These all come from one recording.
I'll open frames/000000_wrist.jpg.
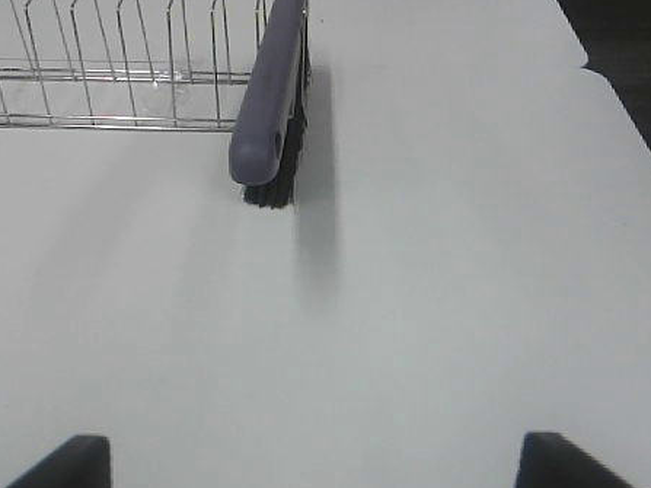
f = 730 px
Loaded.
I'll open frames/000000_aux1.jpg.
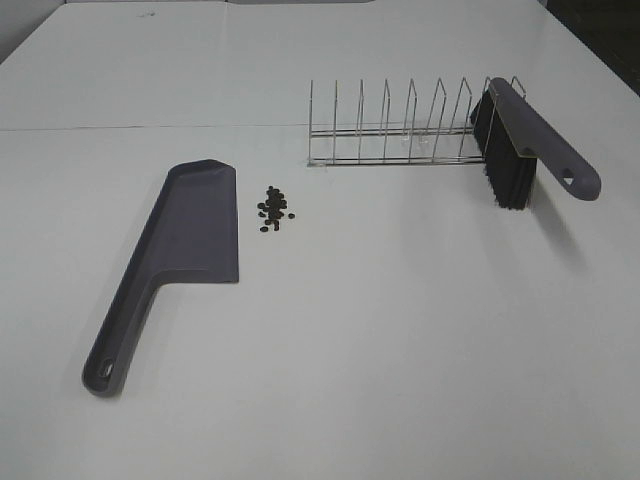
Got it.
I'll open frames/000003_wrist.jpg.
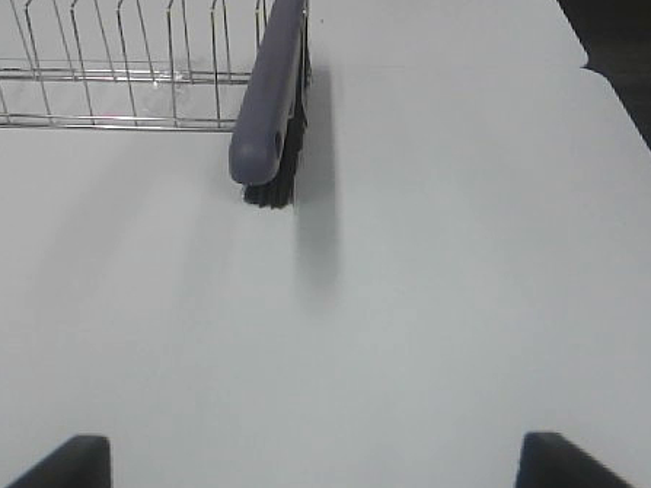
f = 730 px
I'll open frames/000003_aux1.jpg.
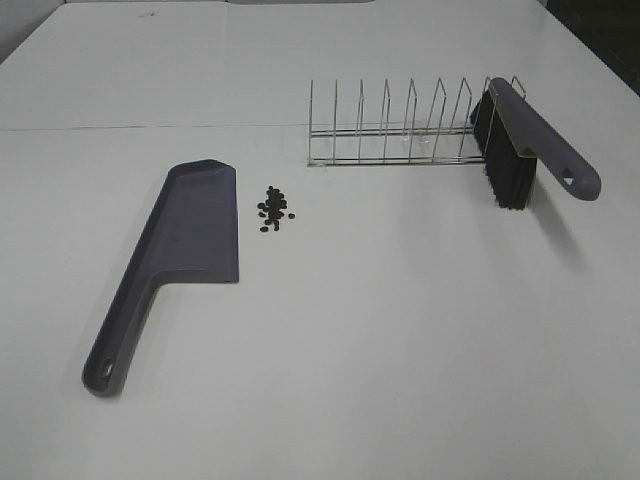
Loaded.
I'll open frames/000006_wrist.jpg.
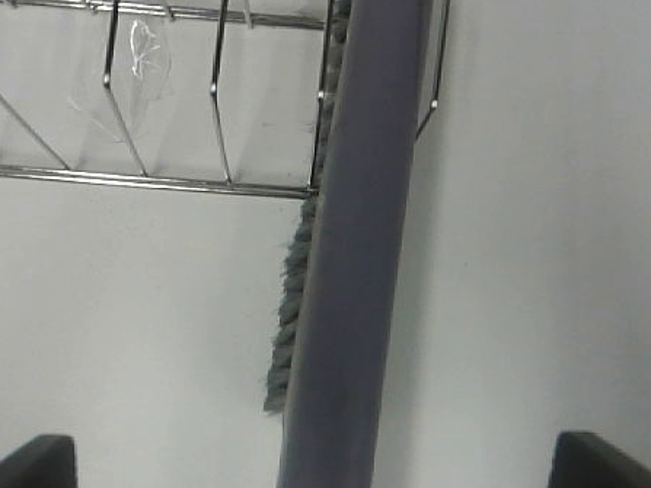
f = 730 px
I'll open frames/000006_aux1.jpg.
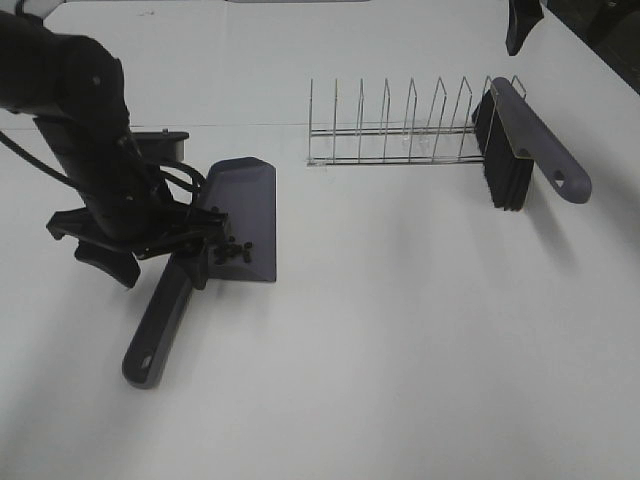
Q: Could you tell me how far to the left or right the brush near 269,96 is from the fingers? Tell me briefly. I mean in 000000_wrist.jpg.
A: 2.0 centimetres left, roughly.
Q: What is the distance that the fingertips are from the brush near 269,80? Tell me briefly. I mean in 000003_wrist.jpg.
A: The gap is 41.7 centimetres.
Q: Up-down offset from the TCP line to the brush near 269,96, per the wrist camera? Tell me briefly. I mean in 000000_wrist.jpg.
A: About 2.4 centimetres up.
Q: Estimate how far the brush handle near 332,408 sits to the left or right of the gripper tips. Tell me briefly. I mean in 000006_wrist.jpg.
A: For the brush handle near 332,408: 0.9 centimetres right.
